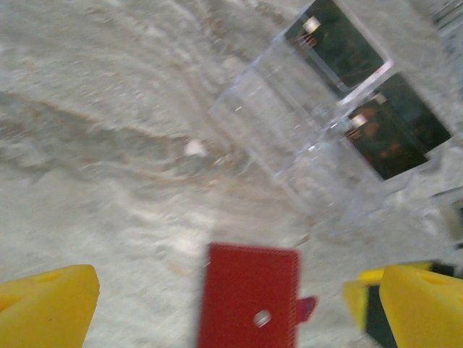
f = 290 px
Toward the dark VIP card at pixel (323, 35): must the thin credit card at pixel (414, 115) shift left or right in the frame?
Left
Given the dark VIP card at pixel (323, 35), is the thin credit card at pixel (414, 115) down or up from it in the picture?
Down
